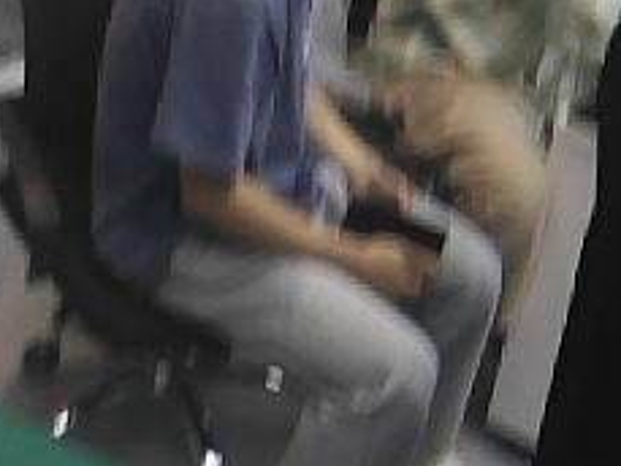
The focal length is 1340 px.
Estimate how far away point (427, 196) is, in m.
2.12
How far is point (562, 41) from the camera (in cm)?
206.2
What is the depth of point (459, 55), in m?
2.11
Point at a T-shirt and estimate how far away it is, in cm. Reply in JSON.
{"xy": [202, 88], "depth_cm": 152.6}
